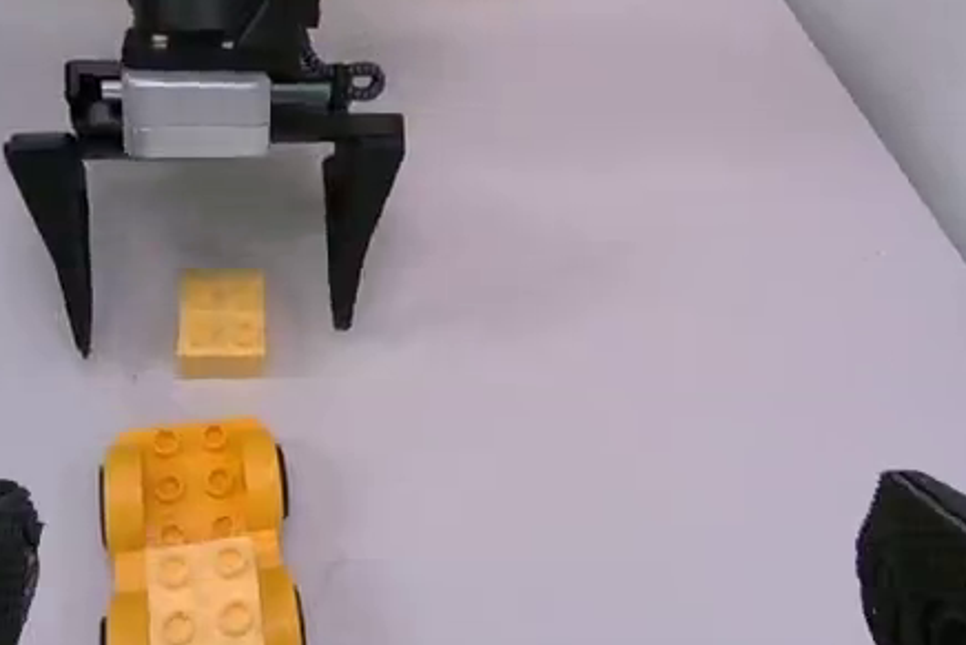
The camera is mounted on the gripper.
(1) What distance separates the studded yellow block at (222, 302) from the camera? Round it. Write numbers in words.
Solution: thirty-four centimetres
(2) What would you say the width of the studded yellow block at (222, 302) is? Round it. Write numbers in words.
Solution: three centimetres
